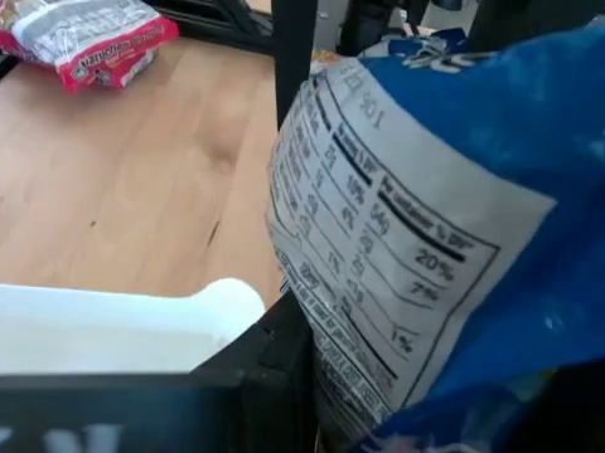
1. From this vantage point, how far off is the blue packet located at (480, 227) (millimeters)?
I'd say 51mm.
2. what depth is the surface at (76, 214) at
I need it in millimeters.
319mm.
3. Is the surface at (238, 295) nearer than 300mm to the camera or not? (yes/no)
yes
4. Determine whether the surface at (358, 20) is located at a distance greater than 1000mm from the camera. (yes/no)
no
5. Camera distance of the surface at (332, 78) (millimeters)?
Roughly 67mm from the viewpoint.
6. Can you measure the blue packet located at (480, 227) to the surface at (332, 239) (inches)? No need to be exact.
That's roughly 1in.
